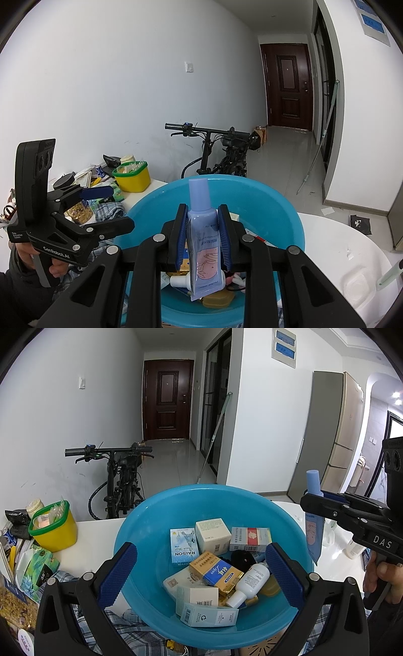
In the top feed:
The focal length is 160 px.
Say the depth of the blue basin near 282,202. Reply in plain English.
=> From the viewpoint of this photo, the blue basin near 282,202 is 0.273 metres away.
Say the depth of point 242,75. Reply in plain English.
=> From the viewpoint of this photo, point 242,75 is 2.020 metres away.
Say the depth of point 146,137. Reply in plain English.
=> From the viewpoint of this photo, point 146,137 is 0.943 metres away.
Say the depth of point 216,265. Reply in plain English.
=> From the viewpoint of this photo, point 216,265 is 0.110 metres away.
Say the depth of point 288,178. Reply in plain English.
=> From the viewpoint of this photo, point 288,178 is 1.685 metres away.
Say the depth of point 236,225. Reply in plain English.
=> From the viewpoint of this photo, point 236,225 is 0.093 metres away.
